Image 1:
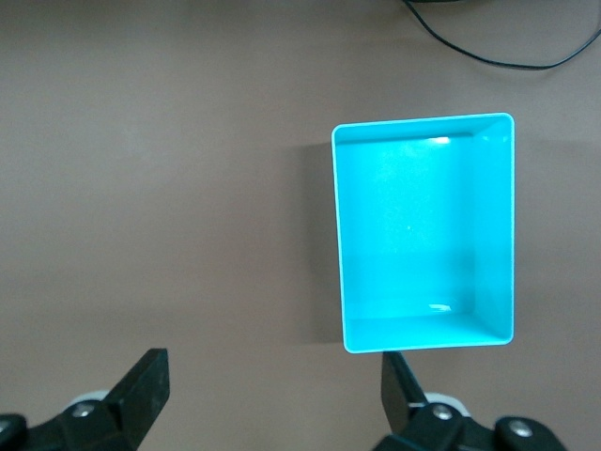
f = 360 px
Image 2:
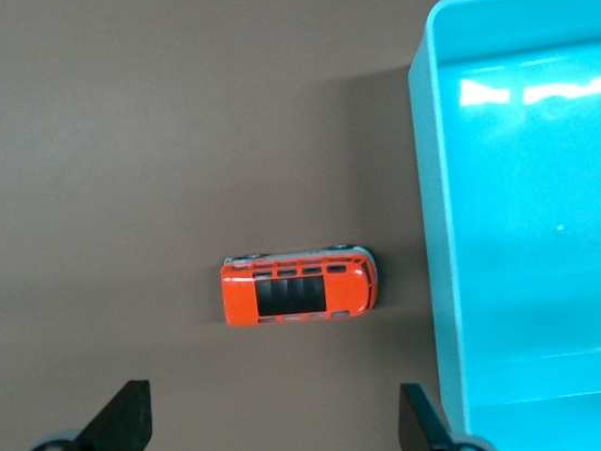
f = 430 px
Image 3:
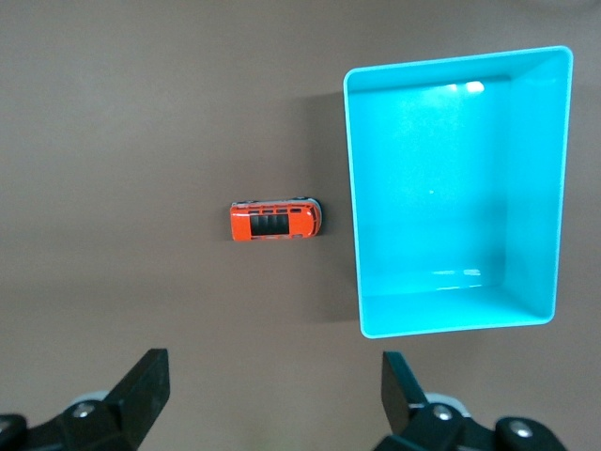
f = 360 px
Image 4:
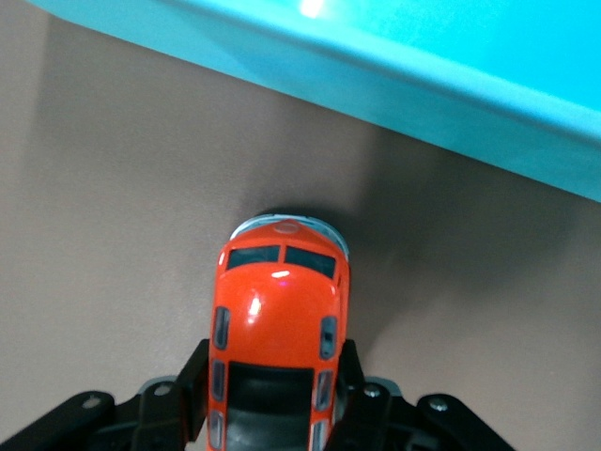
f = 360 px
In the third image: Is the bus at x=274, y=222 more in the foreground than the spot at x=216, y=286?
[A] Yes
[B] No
[A]
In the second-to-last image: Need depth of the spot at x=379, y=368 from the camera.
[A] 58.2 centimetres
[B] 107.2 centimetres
[A]
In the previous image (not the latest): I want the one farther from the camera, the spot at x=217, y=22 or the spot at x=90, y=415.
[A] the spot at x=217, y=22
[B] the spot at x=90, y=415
[A]
